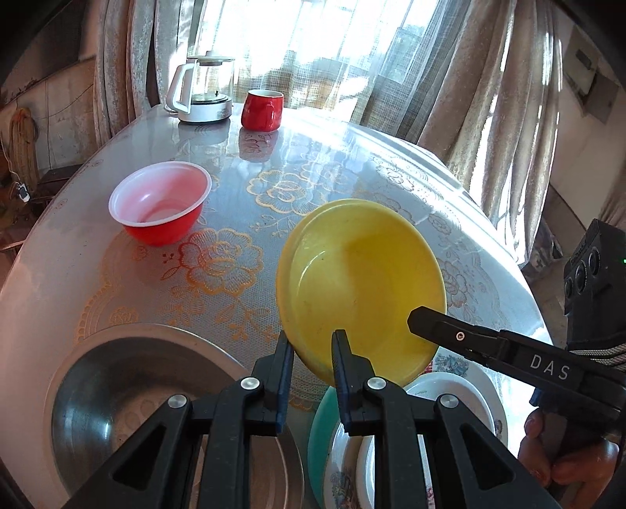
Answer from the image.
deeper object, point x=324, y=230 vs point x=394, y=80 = point x=394, y=80
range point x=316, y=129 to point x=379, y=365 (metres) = 0.575
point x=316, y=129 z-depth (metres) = 0.533
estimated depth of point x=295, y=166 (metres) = 0.384
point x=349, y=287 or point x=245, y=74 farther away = point x=245, y=74
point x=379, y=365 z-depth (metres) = 0.145
